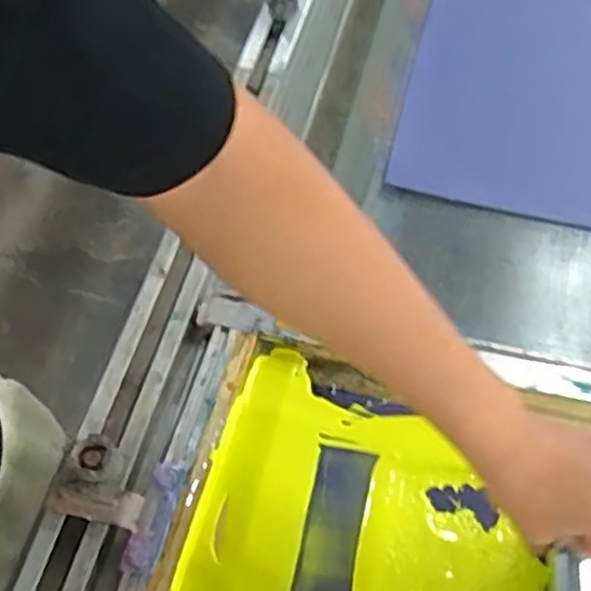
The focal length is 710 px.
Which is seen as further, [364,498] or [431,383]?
[364,498]

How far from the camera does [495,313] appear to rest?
0.655 meters

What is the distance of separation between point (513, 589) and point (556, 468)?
16.6 centimetres

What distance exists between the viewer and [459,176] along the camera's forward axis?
1.126 m

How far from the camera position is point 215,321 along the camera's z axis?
25.23 inches

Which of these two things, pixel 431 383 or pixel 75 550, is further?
pixel 75 550

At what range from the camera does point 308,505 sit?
22.25 inches

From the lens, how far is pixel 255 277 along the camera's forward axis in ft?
1.222

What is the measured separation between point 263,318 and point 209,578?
0.730 ft

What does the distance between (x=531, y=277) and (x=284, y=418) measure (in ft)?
0.901

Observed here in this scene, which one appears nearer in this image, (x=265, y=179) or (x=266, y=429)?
(x=265, y=179)

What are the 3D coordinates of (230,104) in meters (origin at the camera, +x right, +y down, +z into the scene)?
(-0.028, -0.086, 0.341)

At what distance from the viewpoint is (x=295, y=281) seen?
364mm

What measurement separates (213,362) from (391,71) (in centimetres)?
47.5

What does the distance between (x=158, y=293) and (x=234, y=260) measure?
0.310m

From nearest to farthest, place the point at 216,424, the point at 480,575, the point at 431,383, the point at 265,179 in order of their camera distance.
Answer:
the point at 265,179 → the point at 431,383 → the point at 480,575 → the point at 216,424

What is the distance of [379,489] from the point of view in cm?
56.7

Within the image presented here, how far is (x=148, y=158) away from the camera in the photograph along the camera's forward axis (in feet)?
1.067

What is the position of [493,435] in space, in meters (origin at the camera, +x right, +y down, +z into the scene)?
(0.116, 0.083, 0.397)

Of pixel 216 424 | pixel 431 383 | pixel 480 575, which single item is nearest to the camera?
pixel 431 383

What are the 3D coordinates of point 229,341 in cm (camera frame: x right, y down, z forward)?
(-5.6, 4.4, 62.9)

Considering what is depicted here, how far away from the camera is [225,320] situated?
2.102ft

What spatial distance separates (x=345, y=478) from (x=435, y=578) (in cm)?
10.8
